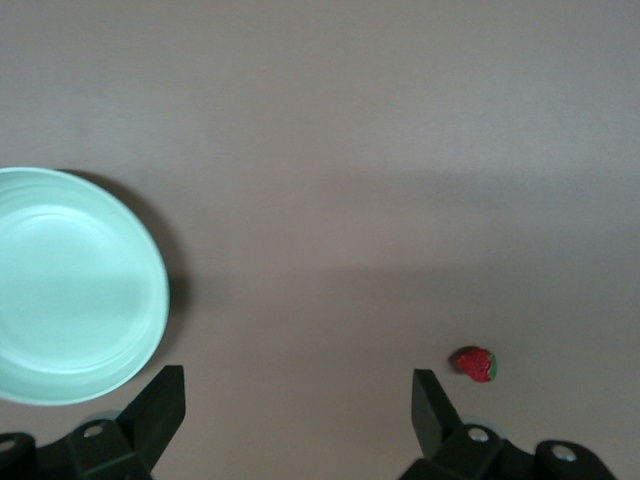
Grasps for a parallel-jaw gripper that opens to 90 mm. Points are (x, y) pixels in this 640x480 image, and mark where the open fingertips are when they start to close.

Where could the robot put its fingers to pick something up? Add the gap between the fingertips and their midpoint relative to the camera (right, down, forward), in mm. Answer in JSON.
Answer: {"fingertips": [[453, 377], [495, 340]], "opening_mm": 54, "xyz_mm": [145, 110, 371]}

